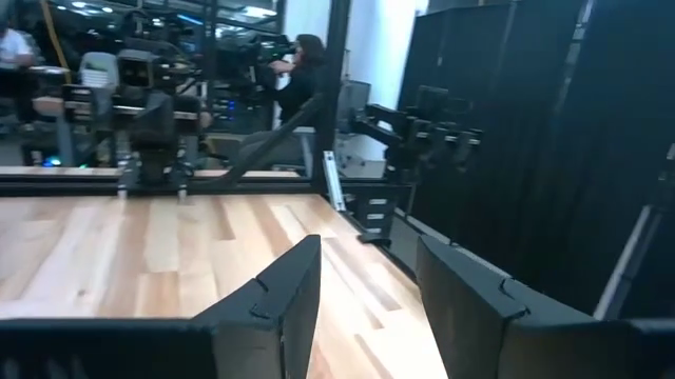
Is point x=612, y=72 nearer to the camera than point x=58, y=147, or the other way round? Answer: point x=612, y=72
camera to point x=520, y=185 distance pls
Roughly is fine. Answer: approximately 2.2m
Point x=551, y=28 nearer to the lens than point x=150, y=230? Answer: nope
